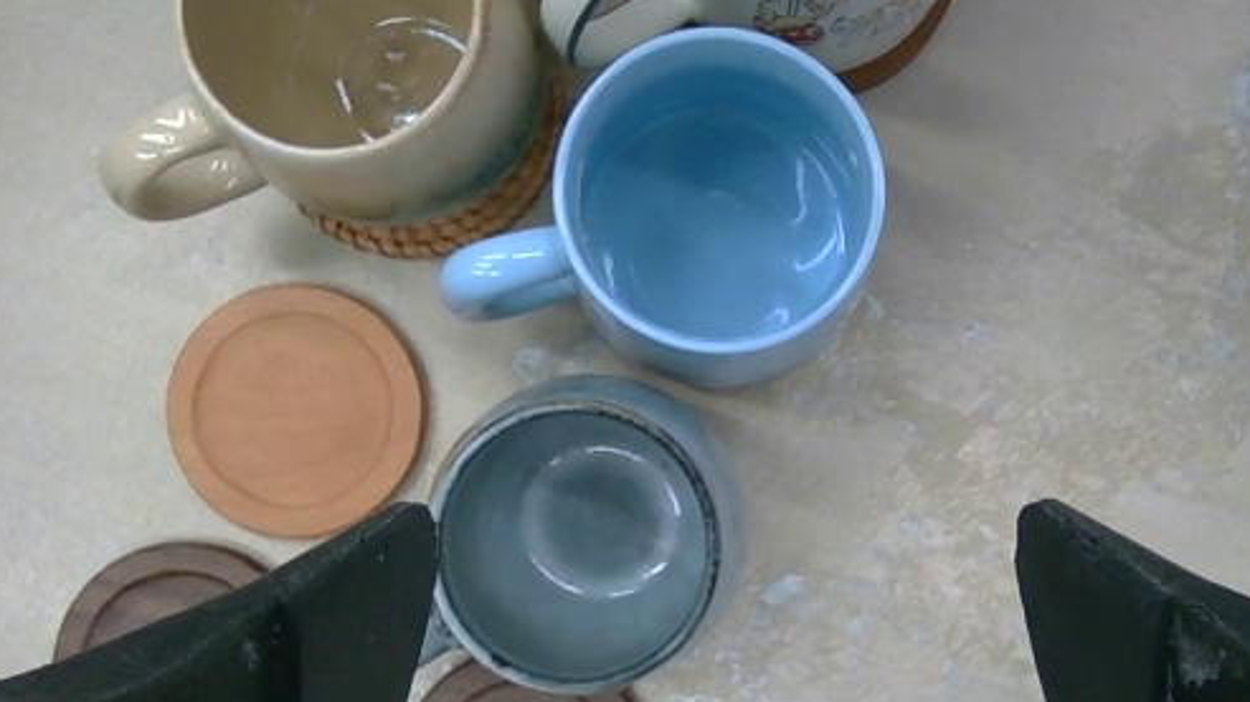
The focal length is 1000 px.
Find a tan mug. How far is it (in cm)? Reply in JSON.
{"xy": [356, 8], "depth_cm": 32.1}
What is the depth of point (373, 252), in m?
0.354
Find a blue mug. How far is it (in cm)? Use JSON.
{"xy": [718, 183], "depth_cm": 35.3}
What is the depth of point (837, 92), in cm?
27.1
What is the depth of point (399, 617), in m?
0.133
